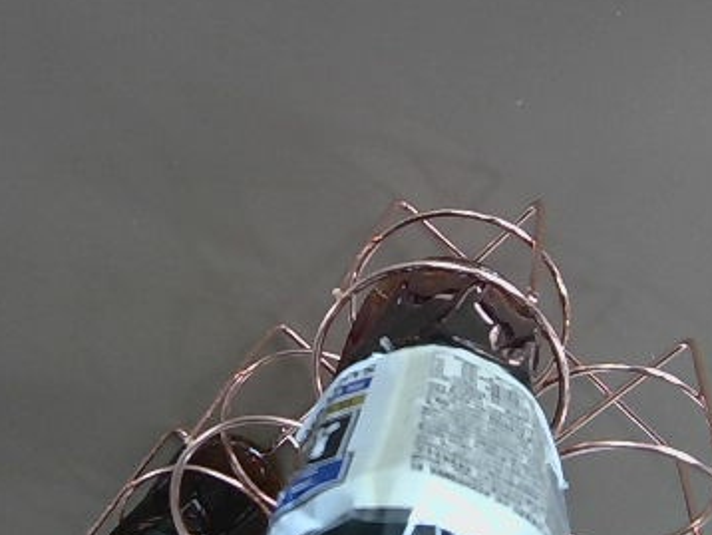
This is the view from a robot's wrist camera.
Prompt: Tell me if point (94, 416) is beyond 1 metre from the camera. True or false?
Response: False.

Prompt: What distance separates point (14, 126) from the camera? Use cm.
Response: 41.4 centimetres.

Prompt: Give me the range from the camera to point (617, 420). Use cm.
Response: 46.7 centimetres.

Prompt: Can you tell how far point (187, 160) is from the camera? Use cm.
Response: 41.8 centimetres.

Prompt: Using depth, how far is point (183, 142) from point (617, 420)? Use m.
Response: 0.253 metres.

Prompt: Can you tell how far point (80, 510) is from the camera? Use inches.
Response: 19.7 inches.

